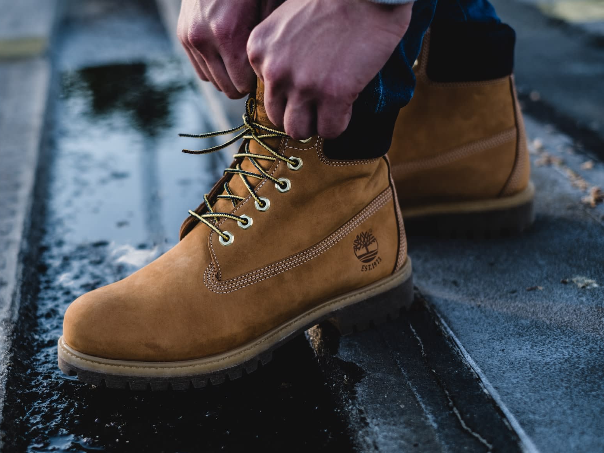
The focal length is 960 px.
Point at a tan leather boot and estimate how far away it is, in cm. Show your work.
Location: (249, 270)
Edge pixels: (64, 371), (392, 186)
Size in pixels = sqrt((392 - 64)**2 + (371 - 186)**2) = 377 px
Real size ~ 30.9 cm
Depth = focal length * real size / size in pixels = 960 * 30.9 / 377 = 78.7 cm
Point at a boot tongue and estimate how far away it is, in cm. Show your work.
Location: (253, 149)
Edge pixels: (229, 211), (263, 86)
Size in pixels = sqrt((263 - 229)**2 + (211 - 86)**2) = 130 px
Real size ~ 10.7 cm
Depth = focal length * real size / size in pixels = 960 * 10.7 / 130 = 79.0 cm
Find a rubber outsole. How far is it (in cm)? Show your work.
Location: (263, 355)
Edge pixels: (61, 370), (413, 295)
Size in pixels = sqrt((413 - 61)**2 + (370 - 295)**2) = 360 px
Real size ~ 29.8 cm
Depth = focal length * real size / size in pixels = 960 * 29.8 / 360 = 79.5 cm
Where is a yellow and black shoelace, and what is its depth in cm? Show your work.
Location: (260, 175)
Edge pixels: (218, 236), (254, 101)
Size in pixels = sqrt((254 - 218)**2 + (236 - 101)**2) = 140 px
Real size ~ 11.4 cm
Depth = focal length * real size / size in pixels = 960 * 11.4 / 140 = 78.2 cm
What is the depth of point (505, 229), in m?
0.977
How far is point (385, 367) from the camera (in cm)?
79.7
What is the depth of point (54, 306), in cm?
93.4
